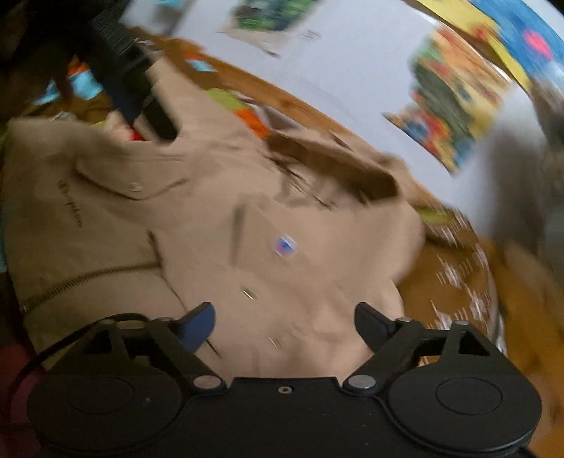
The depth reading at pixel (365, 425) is 4.1 cm.
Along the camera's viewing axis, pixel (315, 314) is 28.0 cm out.
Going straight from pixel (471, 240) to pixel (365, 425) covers 49.1 cm.
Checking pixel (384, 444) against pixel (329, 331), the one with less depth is pixel (384, 444).
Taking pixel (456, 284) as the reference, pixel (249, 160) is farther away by 12.2 cm.
